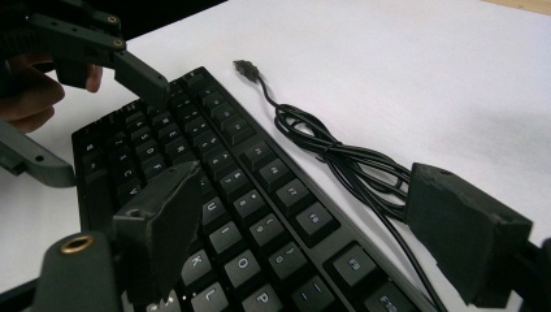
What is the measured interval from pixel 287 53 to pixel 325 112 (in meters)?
0.103

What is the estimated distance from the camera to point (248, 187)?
16.1 centimetres

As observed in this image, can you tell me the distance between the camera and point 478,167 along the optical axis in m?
0.164

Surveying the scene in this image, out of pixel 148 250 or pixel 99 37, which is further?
pixel 99 37

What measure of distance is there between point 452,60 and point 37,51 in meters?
0.304

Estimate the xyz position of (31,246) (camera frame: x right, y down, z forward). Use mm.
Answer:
(-160, 59, 184)

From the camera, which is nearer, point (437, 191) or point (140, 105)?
point (437, 191)

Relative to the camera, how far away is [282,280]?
12.2cm

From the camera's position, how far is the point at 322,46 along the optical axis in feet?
0.941

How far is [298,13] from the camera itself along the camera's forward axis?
0.345 meters

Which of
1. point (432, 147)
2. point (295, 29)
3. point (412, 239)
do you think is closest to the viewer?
point (412, 239)

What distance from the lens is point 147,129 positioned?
0.705ft

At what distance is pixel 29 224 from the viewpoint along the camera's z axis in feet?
0.649

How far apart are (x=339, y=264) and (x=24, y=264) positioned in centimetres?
19.5

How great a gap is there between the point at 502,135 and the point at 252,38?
10.11 inches

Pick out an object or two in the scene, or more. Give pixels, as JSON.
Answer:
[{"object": "coiled cable", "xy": [338, 156]}]

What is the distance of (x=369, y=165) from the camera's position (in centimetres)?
16.8

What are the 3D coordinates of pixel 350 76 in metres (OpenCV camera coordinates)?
(0.065, -0.069, 0.245)
